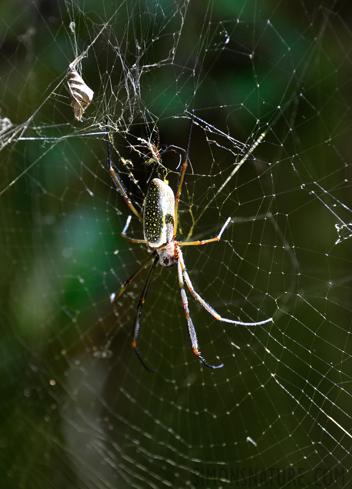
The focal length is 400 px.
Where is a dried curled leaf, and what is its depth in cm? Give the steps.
Location: (78, 92)
Edge pixels: (73, 61), (80, 119)
Size in pixels = √((80 - 73)² + (119 - 61)²) = 58 px
Actual size ≈ 1.9 cm
Depth = focal length × actual size / size in pixels = 400 × 1.9 / 58 = 13.1 cm
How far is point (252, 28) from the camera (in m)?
0.145
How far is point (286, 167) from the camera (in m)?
0.152
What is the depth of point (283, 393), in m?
0.160
